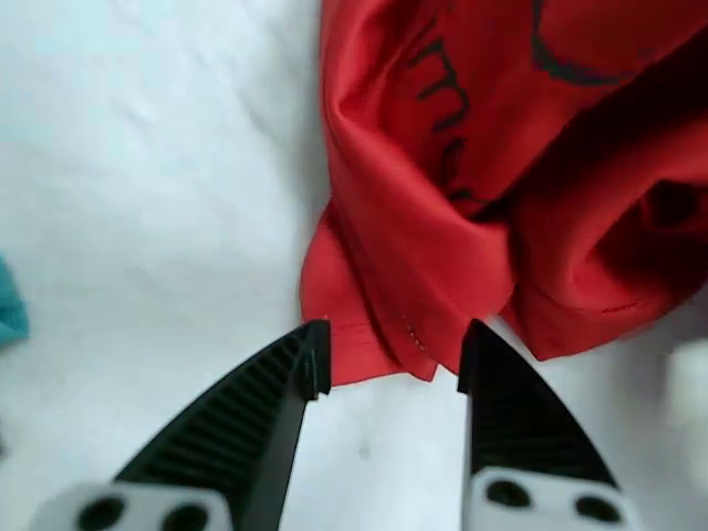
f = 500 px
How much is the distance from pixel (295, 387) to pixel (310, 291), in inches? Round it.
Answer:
2 in
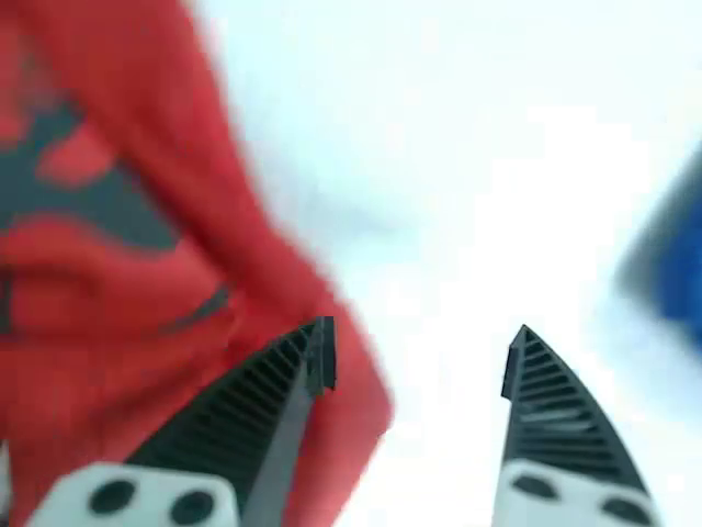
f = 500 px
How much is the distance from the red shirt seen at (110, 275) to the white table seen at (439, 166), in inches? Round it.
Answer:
4 in
